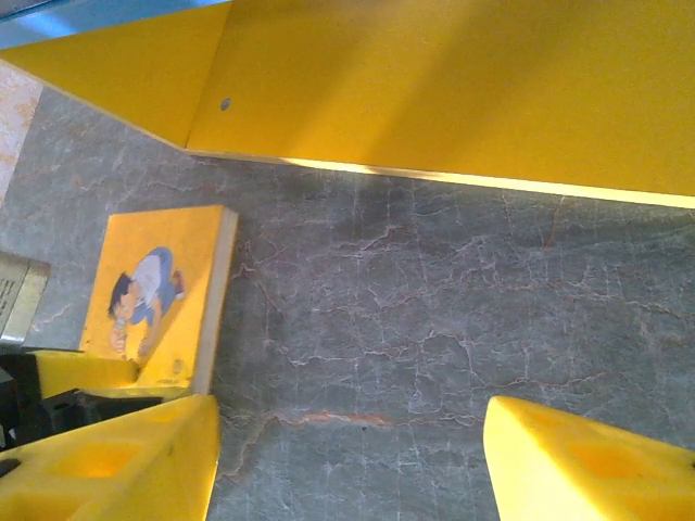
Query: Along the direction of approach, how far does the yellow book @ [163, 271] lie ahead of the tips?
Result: 7 inches.
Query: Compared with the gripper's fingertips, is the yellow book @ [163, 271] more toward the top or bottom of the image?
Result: Top.
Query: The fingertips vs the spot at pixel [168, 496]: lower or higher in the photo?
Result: Higher.
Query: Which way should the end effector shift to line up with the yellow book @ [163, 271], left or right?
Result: Left.
